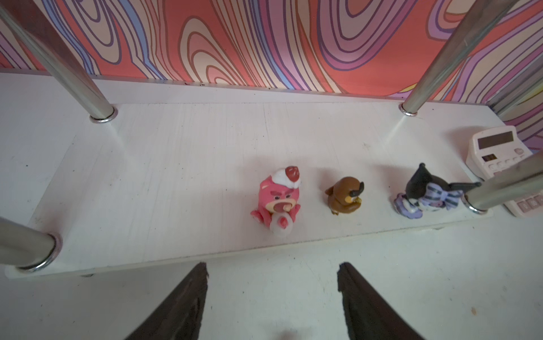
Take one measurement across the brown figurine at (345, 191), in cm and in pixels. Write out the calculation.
True size ≈ 3.3 cm
Opposite edges: (342, 178), (350, 212)
Size in pixels = sqrt((350 - 342)^2 + (212 - 178)^2) = 35 px
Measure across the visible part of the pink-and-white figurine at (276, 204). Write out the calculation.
True size ≈ 5.9 cm
Opposite edges: (269, 229), (289, 166)
Size in pixels = sqrt((289 - 269)^2 + (229 - 166)^2) = 66 px
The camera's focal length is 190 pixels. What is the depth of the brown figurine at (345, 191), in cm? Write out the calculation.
Distance = focal length * true size / size in pixels = 190 * 3.3 / 35 = 17.9 cm
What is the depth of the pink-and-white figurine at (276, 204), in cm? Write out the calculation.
Distance = focal length * true size / size in pixels = 190 * 5.9 / 66 = 17.0 cm
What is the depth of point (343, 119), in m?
0.295
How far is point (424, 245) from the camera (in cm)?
27.1
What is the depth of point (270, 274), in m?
0.231
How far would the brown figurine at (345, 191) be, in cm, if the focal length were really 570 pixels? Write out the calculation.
Distance = focal length * true size / size in pixels = 570 * 3.3 / 35 = 53.7 cm
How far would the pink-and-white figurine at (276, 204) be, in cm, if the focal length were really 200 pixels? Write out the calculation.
Distance = focal length * true size / size in pixels = 200 * 5.9 / 66 = 17.9 cm
